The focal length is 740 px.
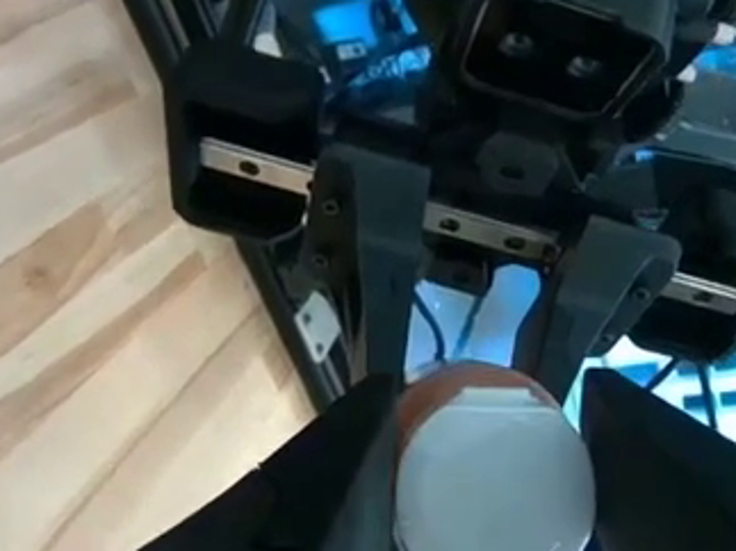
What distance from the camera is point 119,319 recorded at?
1.599ft

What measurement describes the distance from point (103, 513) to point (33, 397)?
84 millimetres

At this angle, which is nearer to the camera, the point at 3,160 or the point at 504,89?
the point at 504,89

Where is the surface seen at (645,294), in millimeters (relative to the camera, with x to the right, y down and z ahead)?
(76, 5, 197)

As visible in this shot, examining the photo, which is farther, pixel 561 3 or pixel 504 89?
pixel 504 89

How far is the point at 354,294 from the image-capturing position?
197mm

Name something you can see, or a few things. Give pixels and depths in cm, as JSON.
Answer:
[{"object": "white cap", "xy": [493, 479], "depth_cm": 9.1}]

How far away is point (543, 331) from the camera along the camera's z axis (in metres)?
0.19

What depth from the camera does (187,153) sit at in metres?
0.21

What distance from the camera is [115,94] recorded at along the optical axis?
1.697 ft

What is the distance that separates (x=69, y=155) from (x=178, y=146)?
29.6 cm

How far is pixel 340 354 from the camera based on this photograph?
68.6cm

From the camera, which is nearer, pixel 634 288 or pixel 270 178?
pixel 634 288

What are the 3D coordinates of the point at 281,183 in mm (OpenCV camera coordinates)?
(-24, -27, 219)

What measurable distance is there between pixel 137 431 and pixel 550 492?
43.5 centimetres

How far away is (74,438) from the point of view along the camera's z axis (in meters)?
0.44

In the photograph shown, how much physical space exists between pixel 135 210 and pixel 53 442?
0.16 m

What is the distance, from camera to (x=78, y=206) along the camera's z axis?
1.553ft
